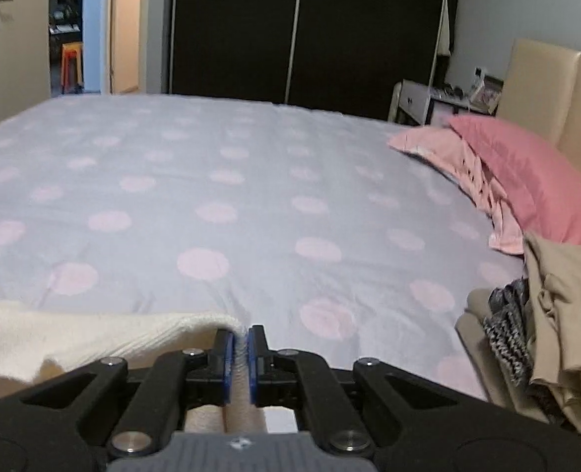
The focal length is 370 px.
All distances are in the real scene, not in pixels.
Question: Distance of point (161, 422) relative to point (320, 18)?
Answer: ~242.5 centimetres

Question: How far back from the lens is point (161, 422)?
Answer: ~5.8 centimetres

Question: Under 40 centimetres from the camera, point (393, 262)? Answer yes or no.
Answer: No

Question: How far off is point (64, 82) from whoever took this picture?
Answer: ~320.6 centimetres

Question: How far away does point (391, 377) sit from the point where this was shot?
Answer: ~8.5 centimetres

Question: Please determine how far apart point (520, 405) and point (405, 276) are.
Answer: ~28.5 centimetres

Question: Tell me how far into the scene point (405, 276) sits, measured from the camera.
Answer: ~56.4 centimetres

